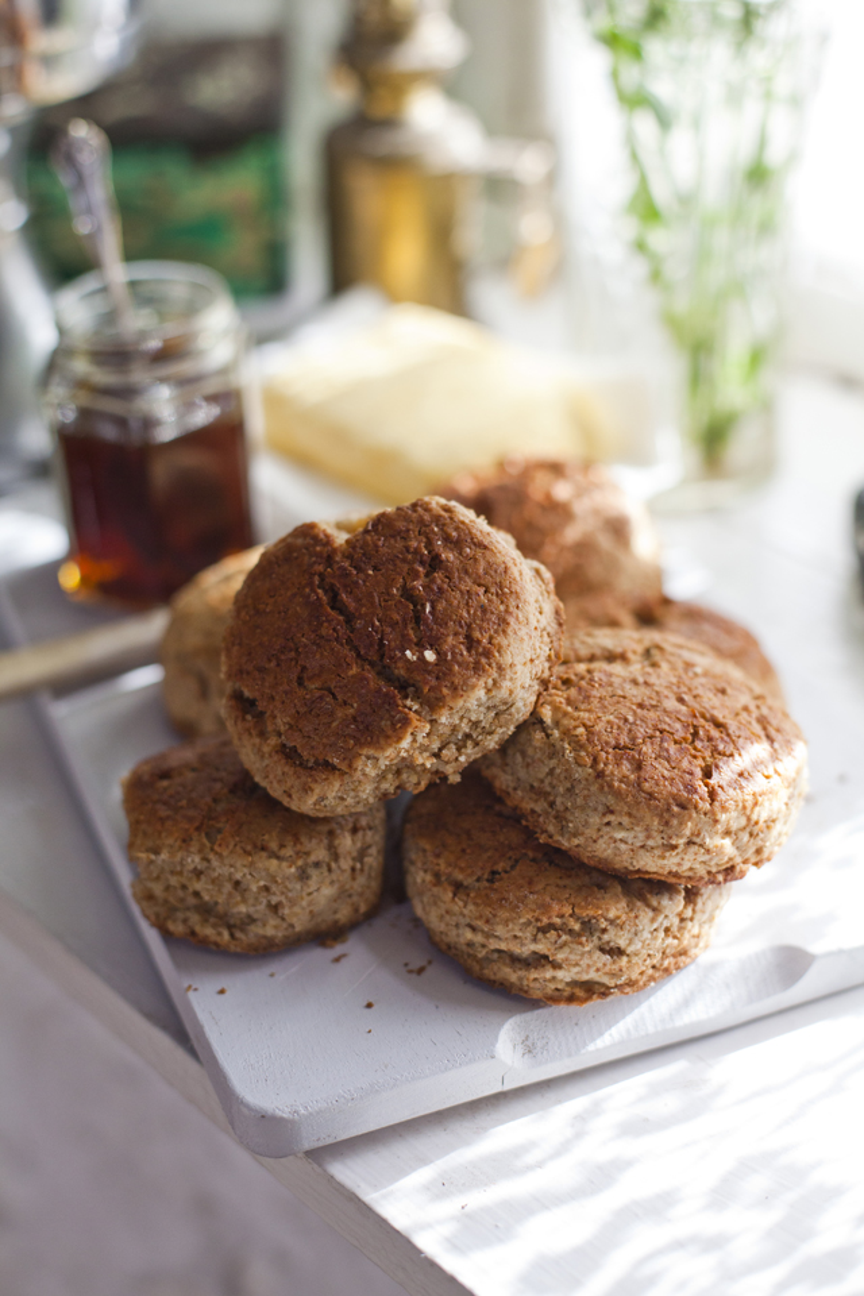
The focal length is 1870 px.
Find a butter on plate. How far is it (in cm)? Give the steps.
Location: (421, 405)
Opposite edges: (265, 402), (600, 408)
Size in the image = √((600 − 265)² + (408 − 402)²) = 335 px
True size ≈ 9.8 cm
Distance = focal length × true size ÷ size in the image = 1870 × 9.8 ÷ 335 = 54.7 cm
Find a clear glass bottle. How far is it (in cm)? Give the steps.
Location: (150, 432)
Opposite edges: (145, 602), (153, 262)
Size in the image = √((153 − 145)² + (602 − 262)²) = 340 px
True size ≈ 8.8 cm
Distance = focal length × true size ÷ size in the image = 1870 × 8.8 ÷ 340 = 48.4 cm
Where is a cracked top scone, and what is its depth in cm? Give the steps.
Location: (385, 654)
Opposite edges: (234, 737), (542, 567)
Size in the image = √((542 − 234)² + (737 − 567)²) = 352 px
True size ≈ 6.7 cm
Distance = focal length × true size ÷ size in the image = 1870 × 6.7 ÷ 352 = 35.6 cm
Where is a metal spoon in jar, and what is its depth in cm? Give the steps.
Location: (95, 207)
Opposite edges: (73, 118), (127, 331)
Size in the image = √((127 − 73)² + (331 − 118)²) = 220 px
True size ≈ 5.6 cm
Distance = focal length × true size ÷ size in the image = 1870 × 5.6 ÷ 220 = 47.6 cm
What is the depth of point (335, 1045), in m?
0.360
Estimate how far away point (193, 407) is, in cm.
48.1
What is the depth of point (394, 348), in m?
0.572
